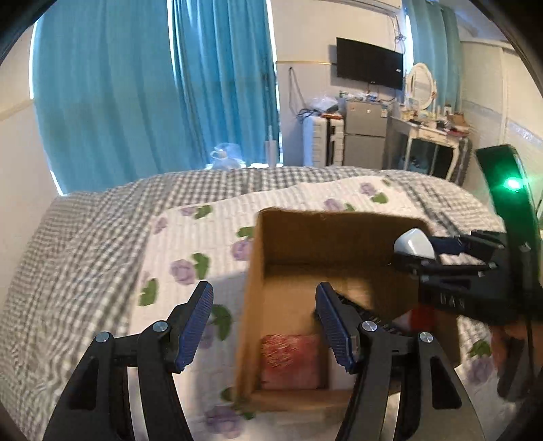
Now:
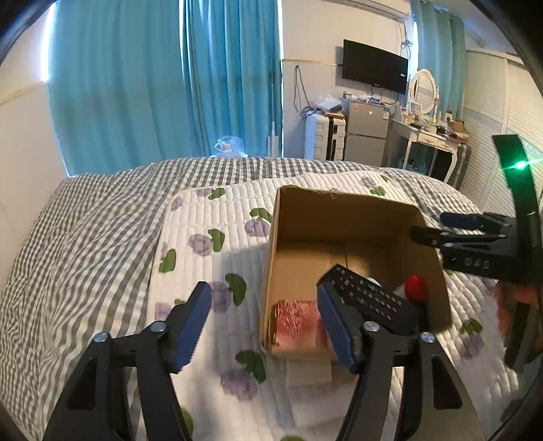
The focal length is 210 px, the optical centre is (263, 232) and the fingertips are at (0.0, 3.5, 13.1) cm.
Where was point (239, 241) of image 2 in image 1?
[225, 266]
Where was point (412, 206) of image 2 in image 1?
[415, 218]
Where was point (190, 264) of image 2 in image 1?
[172, 295]
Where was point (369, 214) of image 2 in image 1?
[368, 232]
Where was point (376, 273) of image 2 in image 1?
[379, 298]
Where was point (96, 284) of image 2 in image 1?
[77, 320]
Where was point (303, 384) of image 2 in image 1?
[293, 423]
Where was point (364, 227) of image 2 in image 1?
[363, 246]
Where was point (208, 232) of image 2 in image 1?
[192, 257]
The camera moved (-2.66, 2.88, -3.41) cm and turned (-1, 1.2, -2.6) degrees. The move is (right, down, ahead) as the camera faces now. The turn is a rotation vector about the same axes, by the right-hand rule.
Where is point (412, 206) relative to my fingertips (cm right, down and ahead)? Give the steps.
Match in image 1: (415, 218)
Lens distortion: too large to triangulate
Depth ≈ 24.7 cm
Right of the camera ≈ 21.9 cm
Down from the camera ≈ -3.8 cm
From the fingertips = (right, down, depth) - fingertips = (21.9, -3.8, 24.7) - (0.0, 3.5, 13.1) = (21.9, -7.3, 11.6) cm
Would closing now pinch that exact spot? no
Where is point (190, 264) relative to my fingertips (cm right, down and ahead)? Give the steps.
Match in image 1: (172, 295)
Lens distortion: too large to triangulate
Depth ≈ 28.9 cm
Right of the camera ≈ -10.6 cm
Down from the camera ≈ 4.7 cm
From the fingertips = (right, down, depth) - fingertips = (-10.6, 4.7, 28.9) - (0.0, 3.5, 13.1) = (-10.6, 1.2, 15.8) cm
Would closing now pinch that exact spot? no
